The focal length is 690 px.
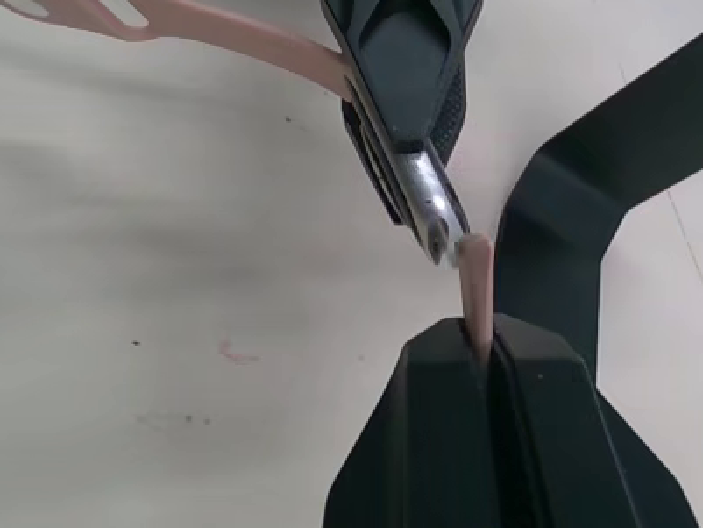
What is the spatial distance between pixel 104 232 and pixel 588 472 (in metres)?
0.166

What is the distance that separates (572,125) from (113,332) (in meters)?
0.184

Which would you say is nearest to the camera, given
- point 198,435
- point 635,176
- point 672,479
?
point 672,479

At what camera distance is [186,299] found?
0.201m

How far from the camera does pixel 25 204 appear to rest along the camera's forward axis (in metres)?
0.191

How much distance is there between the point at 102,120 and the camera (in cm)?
20.8

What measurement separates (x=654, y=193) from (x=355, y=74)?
0.209m

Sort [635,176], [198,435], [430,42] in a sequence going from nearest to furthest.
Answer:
[430,42] < [198,435] < [635,176]

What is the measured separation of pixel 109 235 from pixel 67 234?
1.1cm

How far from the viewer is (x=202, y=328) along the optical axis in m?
0.200

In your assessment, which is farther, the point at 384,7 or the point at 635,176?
the point at 635,176

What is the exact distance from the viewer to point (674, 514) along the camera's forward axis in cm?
6.1

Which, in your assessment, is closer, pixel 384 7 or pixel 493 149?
pixel 384 7

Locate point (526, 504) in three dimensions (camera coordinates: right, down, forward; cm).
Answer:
(1.6, 2.2, 6.2)

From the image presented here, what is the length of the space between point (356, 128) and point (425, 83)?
0.083ft

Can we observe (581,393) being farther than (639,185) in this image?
No

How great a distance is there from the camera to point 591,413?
0.219 feet

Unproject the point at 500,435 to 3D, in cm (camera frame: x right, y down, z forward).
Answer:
(1.6, 1.8, 7.2)

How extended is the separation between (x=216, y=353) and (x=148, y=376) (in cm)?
2.0

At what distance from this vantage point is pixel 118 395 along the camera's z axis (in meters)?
0.184

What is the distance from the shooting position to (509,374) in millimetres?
73

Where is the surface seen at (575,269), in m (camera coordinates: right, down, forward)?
(0.092, 0.002, 0.275)

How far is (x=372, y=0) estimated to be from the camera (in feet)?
0.366
